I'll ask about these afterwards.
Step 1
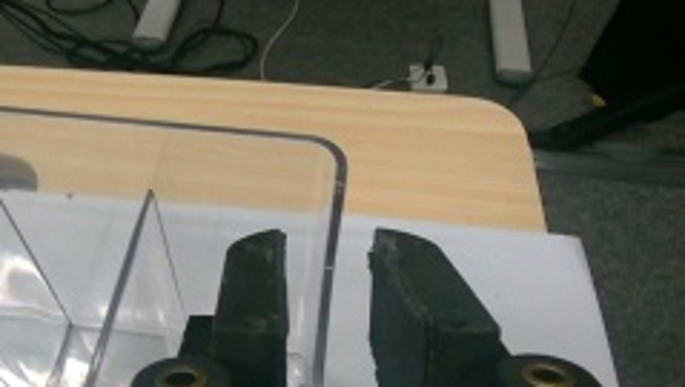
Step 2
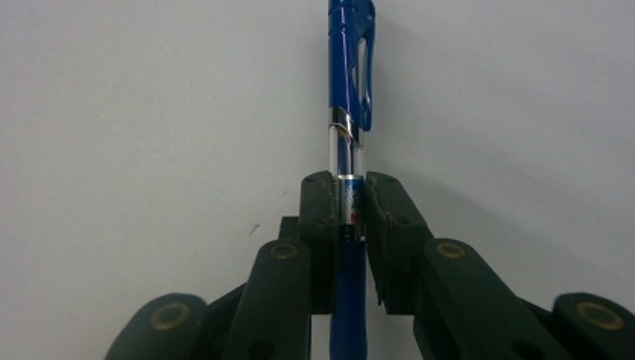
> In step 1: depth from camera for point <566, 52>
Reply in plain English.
The distance from the camera to point <566, 52> is 1.37 m.
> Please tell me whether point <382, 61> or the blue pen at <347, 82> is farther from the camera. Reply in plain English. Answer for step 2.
Of point <382, 61> and the blue pen at <347, 82>, the camera is farther from point <382, 61>.
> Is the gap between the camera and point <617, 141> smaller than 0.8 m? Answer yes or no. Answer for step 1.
no
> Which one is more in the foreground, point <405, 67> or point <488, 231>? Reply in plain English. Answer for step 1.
Between point <405, 67> and point <488, 231>, the one more in the foreground is point <488, 231>.
